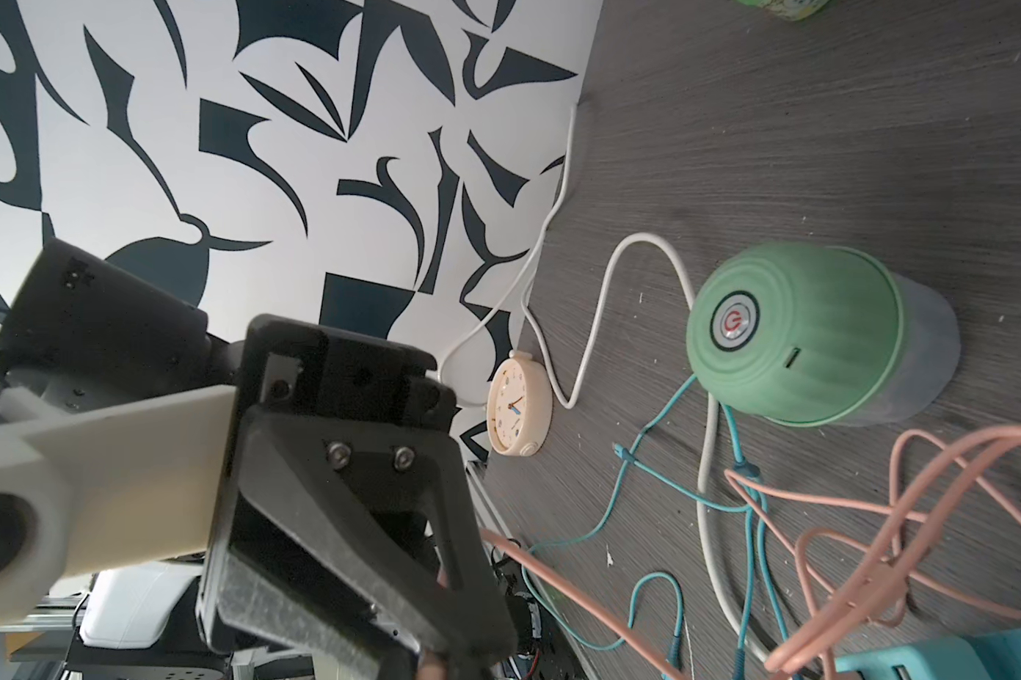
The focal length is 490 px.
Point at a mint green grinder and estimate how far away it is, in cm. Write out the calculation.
Pixel: (822, 342)
Edge pixels: (823, 247), (823, 424)
Size in the image = 424 - 247 = 177 px
True size: about 8.0 cm
Distance from the camera = focal length * true size / size in the image = 490 * 8.0 / 177 = 22.1 cm
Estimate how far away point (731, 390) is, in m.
0.25
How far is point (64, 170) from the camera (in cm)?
58.7
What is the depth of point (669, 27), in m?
0.49
